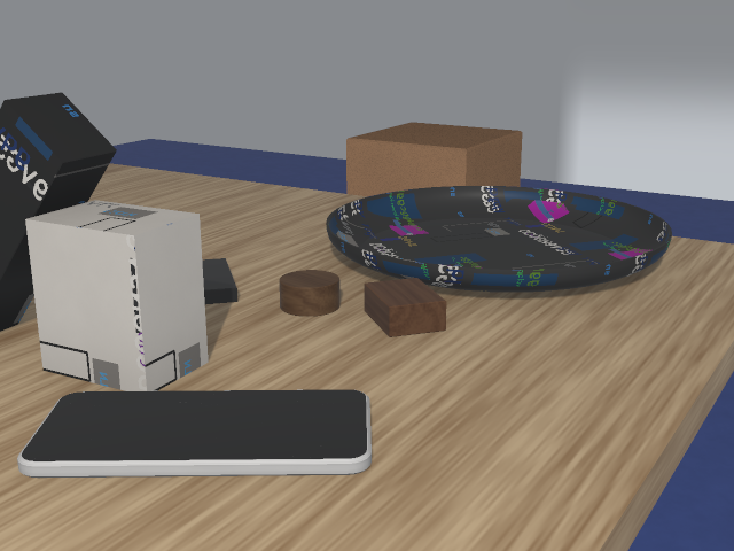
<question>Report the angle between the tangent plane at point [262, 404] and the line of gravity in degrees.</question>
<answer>90</answer>
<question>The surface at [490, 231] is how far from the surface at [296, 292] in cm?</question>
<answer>25.4</answer>
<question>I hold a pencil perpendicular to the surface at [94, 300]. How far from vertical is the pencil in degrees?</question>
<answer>90</answer>
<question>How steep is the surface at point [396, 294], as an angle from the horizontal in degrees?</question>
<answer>0</answer>
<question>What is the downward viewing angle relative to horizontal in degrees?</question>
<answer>17</answer>
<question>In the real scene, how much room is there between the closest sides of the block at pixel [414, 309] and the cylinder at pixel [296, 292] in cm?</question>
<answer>1.8</answer>
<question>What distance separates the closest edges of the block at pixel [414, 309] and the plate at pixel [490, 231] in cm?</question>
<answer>0.6</answer>
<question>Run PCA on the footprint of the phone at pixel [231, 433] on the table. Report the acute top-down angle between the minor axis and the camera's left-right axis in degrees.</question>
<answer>89</answer>
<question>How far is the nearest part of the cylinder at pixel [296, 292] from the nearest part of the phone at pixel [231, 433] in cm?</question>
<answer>13.3</answer>
